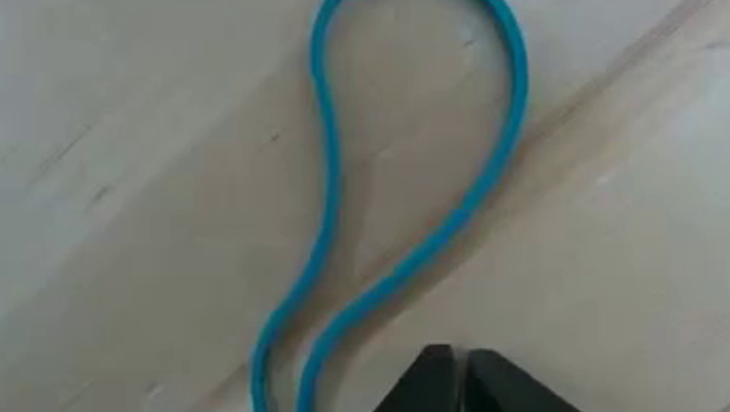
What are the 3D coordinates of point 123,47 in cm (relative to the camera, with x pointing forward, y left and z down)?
(8.9, 3.0, -2.0)

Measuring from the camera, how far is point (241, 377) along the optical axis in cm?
9.5

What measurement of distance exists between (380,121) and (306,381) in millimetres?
37

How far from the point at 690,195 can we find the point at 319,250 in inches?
1.91

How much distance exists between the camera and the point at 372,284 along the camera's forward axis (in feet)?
0.298

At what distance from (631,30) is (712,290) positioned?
35mm

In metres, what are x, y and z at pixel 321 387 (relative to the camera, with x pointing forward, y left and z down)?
(0.094, 0.006, 0.025)

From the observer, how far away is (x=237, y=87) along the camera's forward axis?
0.088m

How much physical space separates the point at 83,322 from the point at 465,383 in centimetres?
5.3

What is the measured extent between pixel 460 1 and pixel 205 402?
6.4 cm

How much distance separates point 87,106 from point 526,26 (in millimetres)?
56

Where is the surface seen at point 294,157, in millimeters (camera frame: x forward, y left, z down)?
(89, 9, -6)

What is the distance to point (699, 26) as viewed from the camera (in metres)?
0.082

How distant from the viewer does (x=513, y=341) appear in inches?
3.56

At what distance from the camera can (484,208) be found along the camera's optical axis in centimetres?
8.8

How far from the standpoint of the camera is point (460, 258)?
0.089 m

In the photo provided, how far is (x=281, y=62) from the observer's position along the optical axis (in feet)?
0.286

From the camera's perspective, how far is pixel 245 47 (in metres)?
0.087
